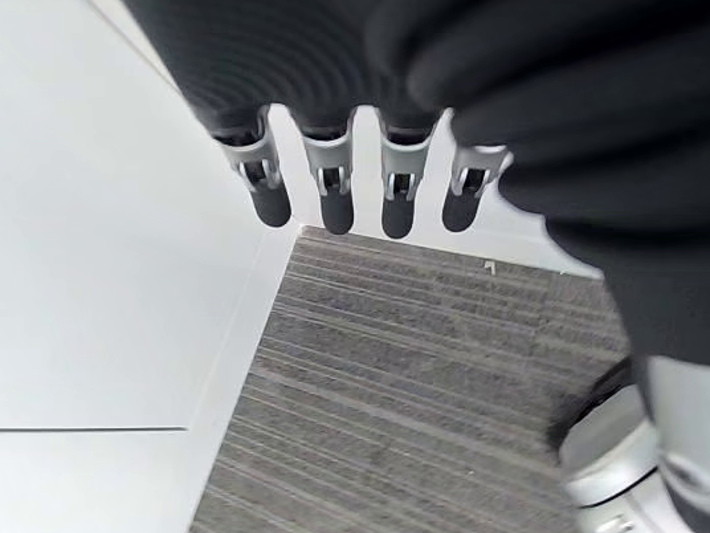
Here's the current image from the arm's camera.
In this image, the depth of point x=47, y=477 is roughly 0.426 m.
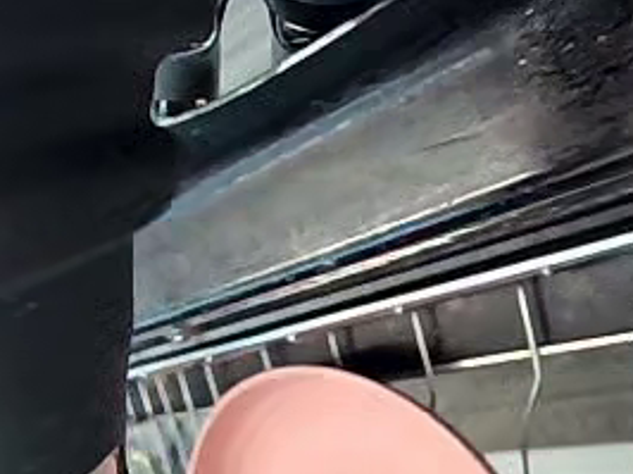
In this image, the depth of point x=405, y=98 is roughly 0.200 m.
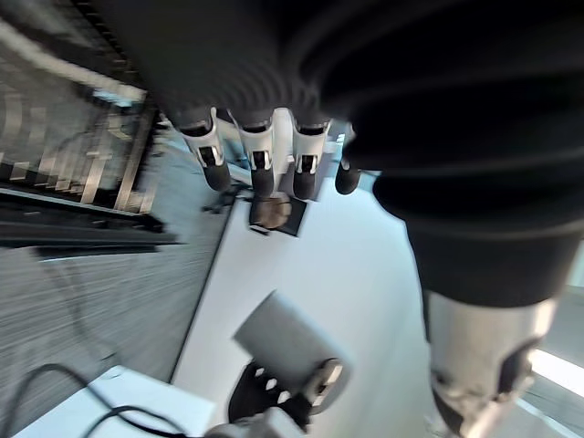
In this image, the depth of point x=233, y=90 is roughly 0.075 m.
